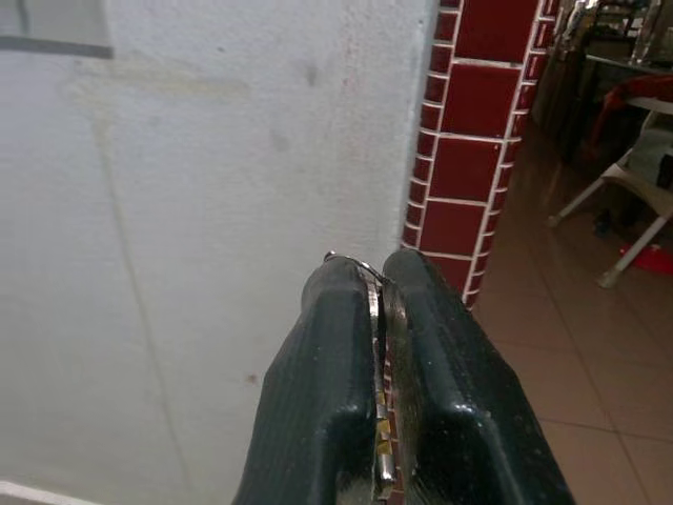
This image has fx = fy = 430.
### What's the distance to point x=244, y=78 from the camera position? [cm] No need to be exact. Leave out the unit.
36

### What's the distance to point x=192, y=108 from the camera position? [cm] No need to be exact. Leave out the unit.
38

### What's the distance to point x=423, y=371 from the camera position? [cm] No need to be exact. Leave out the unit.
6

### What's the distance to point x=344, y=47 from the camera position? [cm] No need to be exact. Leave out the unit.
33

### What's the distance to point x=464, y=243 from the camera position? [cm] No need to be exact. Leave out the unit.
36

